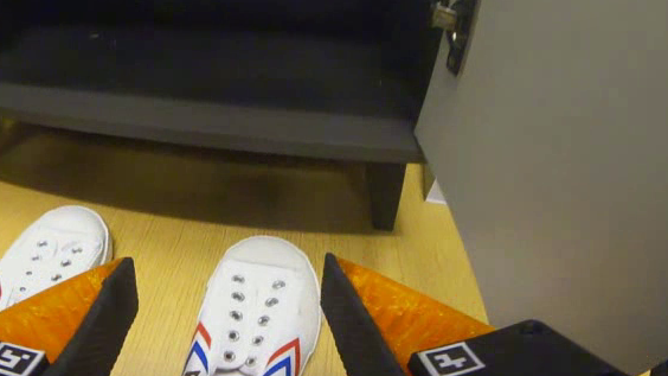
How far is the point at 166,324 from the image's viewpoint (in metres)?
0.240

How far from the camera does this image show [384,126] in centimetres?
27.4

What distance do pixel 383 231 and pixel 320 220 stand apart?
60 millimetres

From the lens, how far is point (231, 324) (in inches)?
8.66

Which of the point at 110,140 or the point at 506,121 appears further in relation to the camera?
the point at 110,140

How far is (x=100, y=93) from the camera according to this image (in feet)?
0.805

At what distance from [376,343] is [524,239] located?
8.9 cm

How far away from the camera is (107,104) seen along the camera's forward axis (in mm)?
235

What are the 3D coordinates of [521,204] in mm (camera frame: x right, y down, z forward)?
(83, 13, 154)

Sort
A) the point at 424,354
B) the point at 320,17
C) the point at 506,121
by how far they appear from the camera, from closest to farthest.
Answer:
the point at 424,354, the point at 506,121, the point at 320,17

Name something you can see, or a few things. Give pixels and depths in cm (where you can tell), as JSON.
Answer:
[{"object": "white canvas lace-up shoe", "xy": [243, 355]}, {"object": "yellow wooden floor", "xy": [182, 192], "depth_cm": 33.6}, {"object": "open grey shoe cabinet", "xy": [194, 85], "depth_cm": 27.8}]

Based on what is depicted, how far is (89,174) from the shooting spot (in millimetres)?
320

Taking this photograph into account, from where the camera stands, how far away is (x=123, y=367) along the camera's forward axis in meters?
0.205

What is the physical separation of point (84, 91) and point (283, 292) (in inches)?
9.10

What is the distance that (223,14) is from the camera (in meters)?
0.414

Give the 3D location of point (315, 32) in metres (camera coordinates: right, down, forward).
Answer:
(-0.016, -0.208, 0.419)

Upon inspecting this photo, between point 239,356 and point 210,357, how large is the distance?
0.018 metres

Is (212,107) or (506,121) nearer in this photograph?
(506,121)
